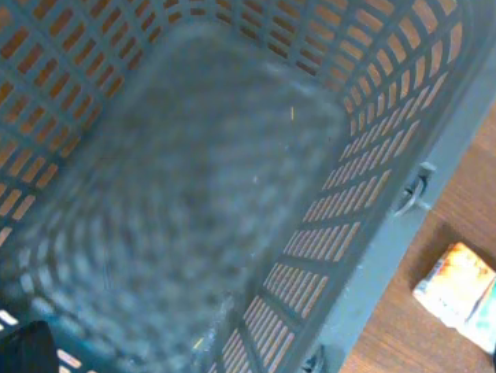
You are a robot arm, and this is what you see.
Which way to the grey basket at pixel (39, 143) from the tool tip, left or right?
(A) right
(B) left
B
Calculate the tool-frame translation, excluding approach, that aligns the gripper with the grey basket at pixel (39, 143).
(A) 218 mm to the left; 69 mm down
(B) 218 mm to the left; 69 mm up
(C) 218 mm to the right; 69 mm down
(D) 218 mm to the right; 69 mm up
A
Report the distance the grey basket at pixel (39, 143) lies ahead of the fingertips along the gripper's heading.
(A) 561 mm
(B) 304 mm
B
